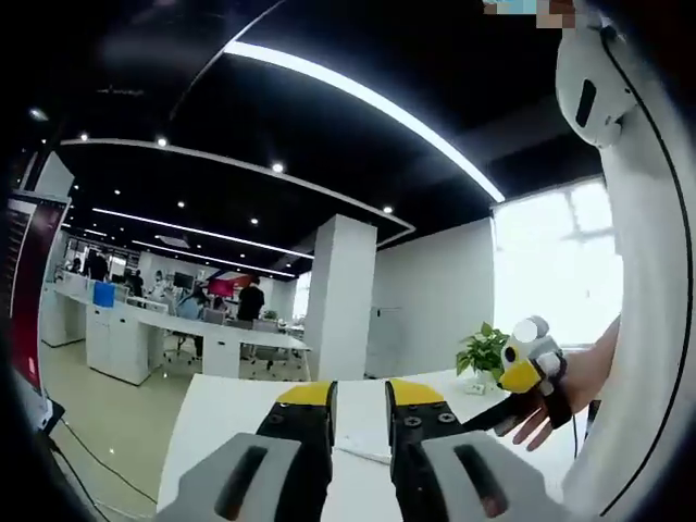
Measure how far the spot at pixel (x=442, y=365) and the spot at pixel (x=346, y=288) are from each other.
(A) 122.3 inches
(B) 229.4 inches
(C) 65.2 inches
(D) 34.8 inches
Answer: C
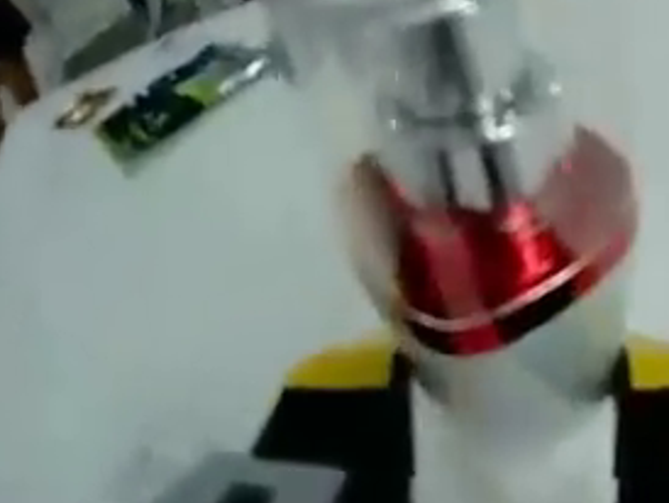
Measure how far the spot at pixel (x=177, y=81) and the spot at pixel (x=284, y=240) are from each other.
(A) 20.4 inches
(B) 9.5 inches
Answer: B
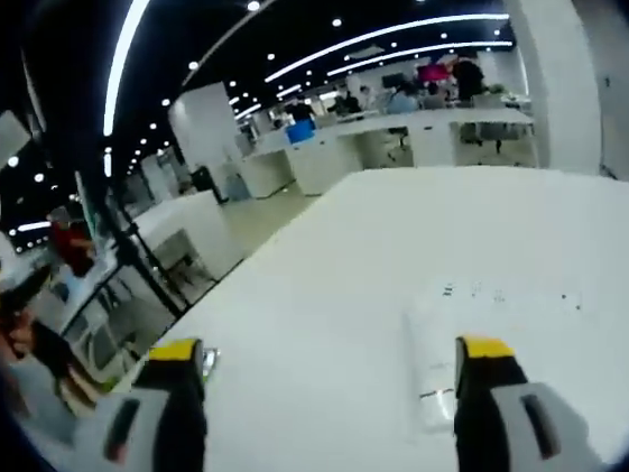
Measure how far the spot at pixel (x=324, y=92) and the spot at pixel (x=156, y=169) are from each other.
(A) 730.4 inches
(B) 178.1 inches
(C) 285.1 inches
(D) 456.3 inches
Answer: B
